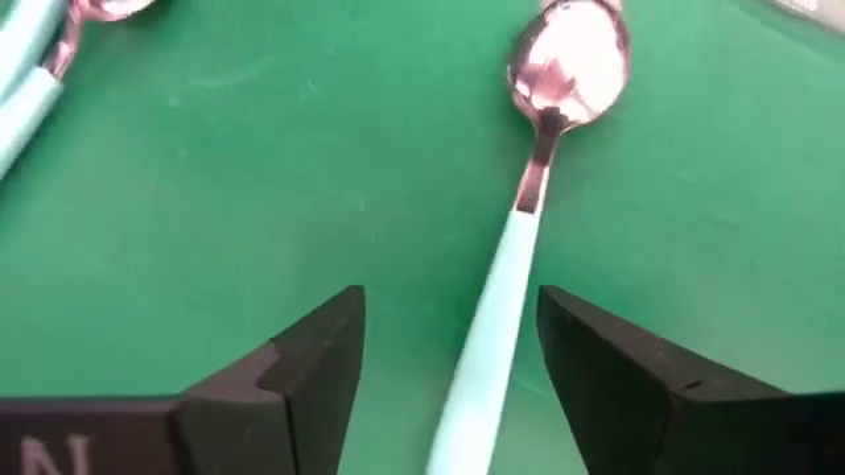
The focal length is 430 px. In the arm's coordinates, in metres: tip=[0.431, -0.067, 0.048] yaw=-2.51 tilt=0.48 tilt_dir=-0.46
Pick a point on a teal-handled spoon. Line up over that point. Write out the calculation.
Teal-handled spoon: at (530, 251)
Where the gripper would land: (476, 295)
Error right in the image ~ 0.017 m
Error up in the image ~ 0.015 m
Image right, in the arm's axes = (cos(yaw), sin(yaw)) = (cos(-2.51), sin(-2.51)) = (-0.807, -0.590)
Image up, in the arm's axes = (-sin(yaw), cos(yaw)) = (0.590, -0.807)
Move = error right * image right + error up * image up = 0.017 * (-0.807, -0.590) + 0.015 * (0.590, -0.807) = (-0.005, -0.022) m
Target = tip + move = (0.431, -0.067) + (-0.005, -0.022) = (0.426, -0.089) m
Length of the move = sqrt((-0.005)**2 + (-0.022)**2) = 0.023 m
Already lined up (within 0.02 m)? 0.023 >= 0.02, so no
